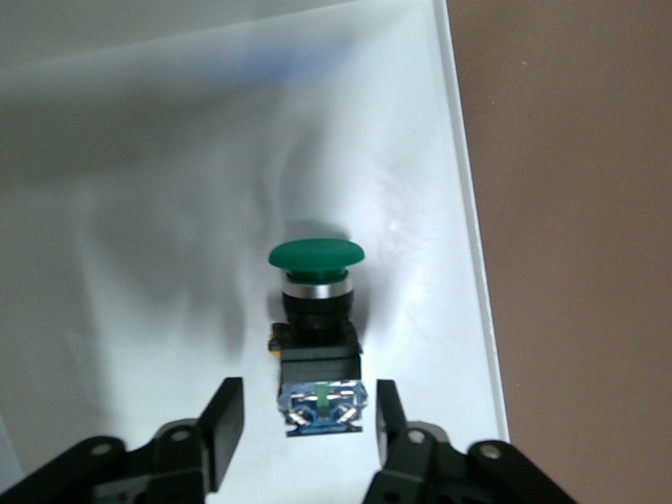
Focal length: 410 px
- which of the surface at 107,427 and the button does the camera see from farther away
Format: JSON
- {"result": "surface at 107,427"}
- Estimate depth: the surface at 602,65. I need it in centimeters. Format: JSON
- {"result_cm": 19.0}
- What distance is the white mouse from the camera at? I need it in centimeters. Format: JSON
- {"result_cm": null}
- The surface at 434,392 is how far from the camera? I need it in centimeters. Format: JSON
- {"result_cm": 19.7}
